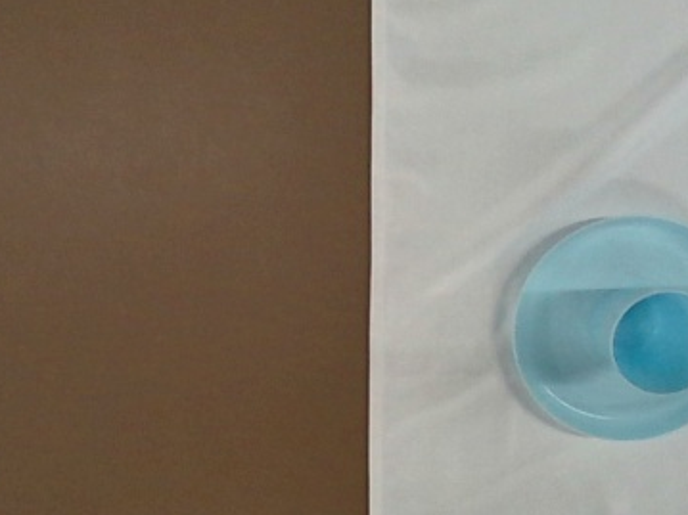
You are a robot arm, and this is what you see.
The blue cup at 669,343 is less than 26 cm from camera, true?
Nope
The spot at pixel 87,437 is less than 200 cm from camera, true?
Yep
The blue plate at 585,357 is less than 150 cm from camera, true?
Yep
